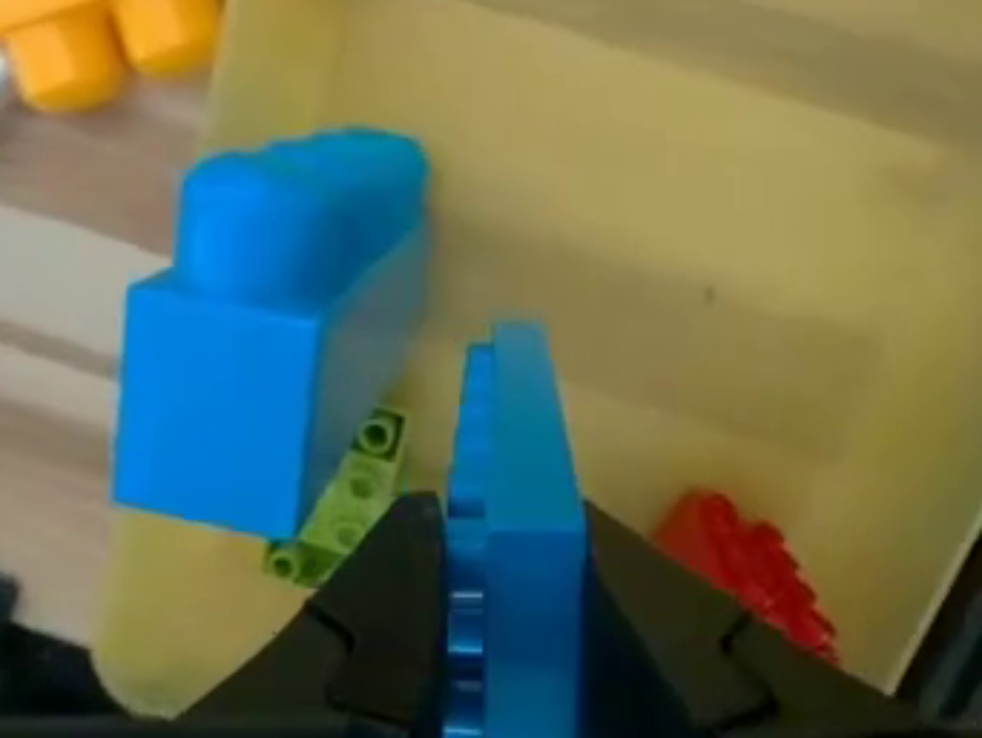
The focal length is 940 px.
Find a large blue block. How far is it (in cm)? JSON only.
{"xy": [512, 489], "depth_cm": 9.7}
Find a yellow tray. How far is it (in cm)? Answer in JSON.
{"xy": [799, 87], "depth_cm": 24.0}
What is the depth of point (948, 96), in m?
0.236
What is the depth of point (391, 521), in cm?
9.7
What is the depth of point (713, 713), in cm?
6.1
